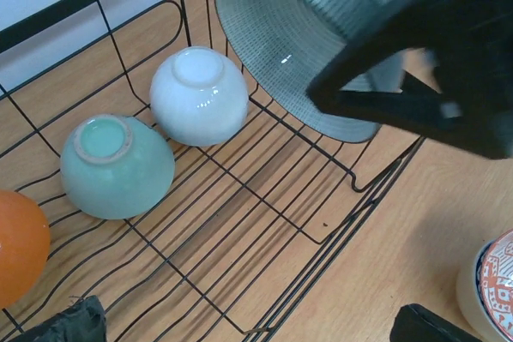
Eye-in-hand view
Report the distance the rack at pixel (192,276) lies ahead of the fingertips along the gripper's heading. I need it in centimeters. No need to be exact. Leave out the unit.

21

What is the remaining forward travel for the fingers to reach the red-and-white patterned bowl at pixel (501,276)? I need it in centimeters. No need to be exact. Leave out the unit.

20

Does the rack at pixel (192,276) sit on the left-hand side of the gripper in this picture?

yes

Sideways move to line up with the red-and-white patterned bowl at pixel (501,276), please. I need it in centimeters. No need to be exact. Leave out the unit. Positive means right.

25

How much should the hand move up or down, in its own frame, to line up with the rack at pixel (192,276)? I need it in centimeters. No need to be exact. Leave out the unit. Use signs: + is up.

-15

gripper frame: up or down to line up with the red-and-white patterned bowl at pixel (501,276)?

down

